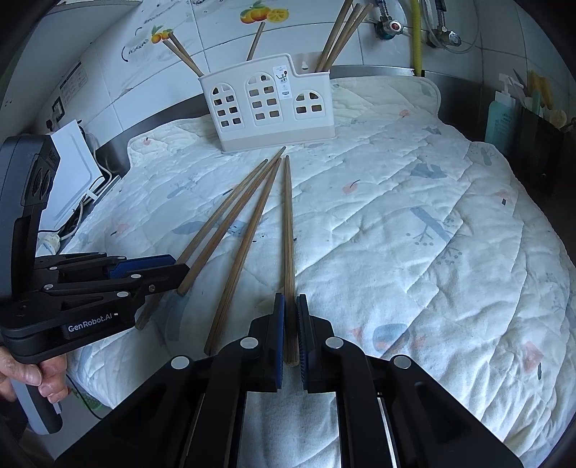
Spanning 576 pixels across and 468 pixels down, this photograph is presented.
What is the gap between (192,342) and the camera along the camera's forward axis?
4.71 inches

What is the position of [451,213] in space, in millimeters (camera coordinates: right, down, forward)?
(142, -27, 151)

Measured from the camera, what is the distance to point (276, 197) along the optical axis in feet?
0.692

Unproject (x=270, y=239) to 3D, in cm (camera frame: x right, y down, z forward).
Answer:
(-1.3, -0.4, 17.0)

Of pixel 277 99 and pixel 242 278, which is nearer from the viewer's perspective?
pixel 242 278

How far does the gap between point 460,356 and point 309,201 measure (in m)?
0.169

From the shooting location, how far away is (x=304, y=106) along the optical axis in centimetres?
26.9

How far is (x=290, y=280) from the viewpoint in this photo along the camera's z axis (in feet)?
0.454

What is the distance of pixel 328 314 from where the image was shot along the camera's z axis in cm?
11.9

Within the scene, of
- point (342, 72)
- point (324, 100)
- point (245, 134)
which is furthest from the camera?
point (342, 72)

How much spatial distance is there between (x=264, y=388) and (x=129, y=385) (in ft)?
0.384

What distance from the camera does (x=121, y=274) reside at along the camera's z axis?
0.129 meters

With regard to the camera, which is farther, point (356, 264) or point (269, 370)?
point (356, 264)

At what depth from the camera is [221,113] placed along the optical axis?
291 millimetres

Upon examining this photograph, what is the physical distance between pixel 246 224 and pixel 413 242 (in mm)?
137

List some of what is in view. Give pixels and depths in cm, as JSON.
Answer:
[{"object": "holder", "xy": [268, 104], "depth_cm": 27.1}, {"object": "quilt", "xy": [432, 234], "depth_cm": 14.1}]

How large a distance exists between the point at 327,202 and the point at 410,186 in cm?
8.6

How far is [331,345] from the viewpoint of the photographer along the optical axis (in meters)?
0.073
